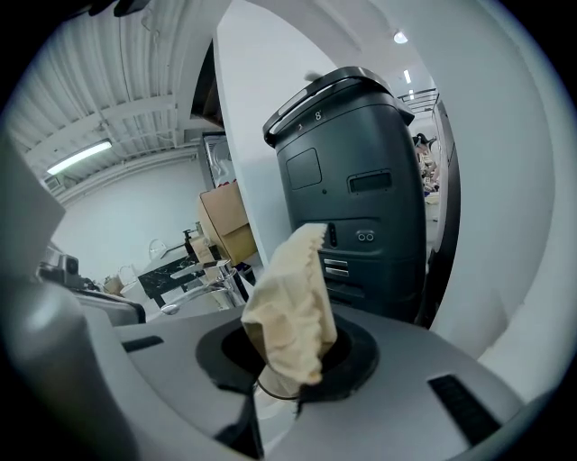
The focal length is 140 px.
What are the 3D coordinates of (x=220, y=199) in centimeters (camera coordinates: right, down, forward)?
(-38.6, -17.8, 69.8)

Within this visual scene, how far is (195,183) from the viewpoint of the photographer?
2624 mm

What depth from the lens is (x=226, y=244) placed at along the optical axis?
75.5 cm

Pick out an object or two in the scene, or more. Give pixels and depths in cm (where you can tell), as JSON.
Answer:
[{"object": "dark machine", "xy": [353, 180], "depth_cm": 36.0}, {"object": "beige cloth", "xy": [290, 302]}]

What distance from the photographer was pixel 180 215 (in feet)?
8.047

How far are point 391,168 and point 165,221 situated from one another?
136.68 inches

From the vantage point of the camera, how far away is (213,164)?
1.299 meters

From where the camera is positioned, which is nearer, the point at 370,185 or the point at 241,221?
the point at 370,185

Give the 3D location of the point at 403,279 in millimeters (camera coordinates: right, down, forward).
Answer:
(369, 157, 351)

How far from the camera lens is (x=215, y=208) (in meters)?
0.683

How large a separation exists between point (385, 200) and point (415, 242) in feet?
0.529

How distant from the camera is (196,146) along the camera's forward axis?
2239 mm

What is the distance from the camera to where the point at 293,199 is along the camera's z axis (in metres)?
0.561

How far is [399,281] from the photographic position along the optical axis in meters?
0.357

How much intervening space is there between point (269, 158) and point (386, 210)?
27.06 inches

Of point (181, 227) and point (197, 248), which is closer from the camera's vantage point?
point (197, 248)

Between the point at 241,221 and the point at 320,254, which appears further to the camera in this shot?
the point at 241,221

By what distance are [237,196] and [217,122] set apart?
204.7cm
